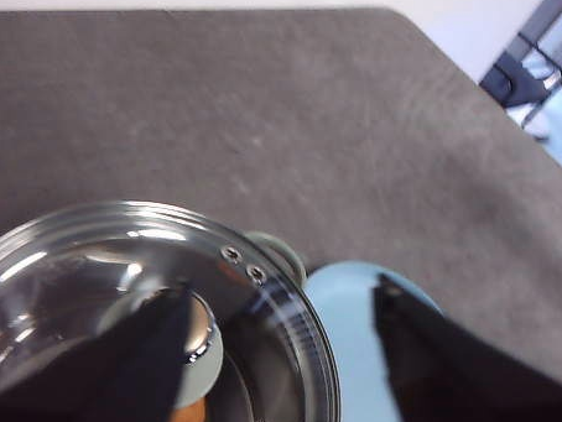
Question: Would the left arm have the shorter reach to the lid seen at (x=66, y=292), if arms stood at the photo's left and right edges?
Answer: yes

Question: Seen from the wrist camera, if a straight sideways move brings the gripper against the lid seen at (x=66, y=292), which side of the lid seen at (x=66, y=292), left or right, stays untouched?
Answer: left

